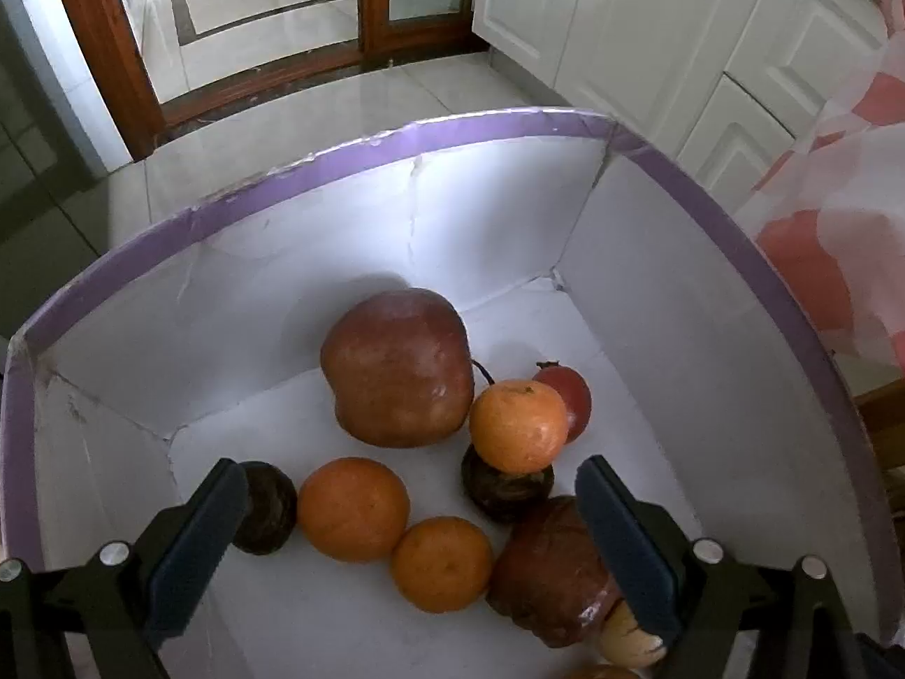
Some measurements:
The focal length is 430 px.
If I'm looking through this camera, how far away is the small dark fruit at pixel (272,499), in cm? Round it.
Answer: 17
Tell me the width of the dark brown fruit at pixel (397,367) in the real world. Answer in cm. Round it.
Answer: 6
need distance the dark brown fruit at pixel (397,367) to the small dark fruit at pixel (272,499)
Answer in cm. Round it.
Answer: 8
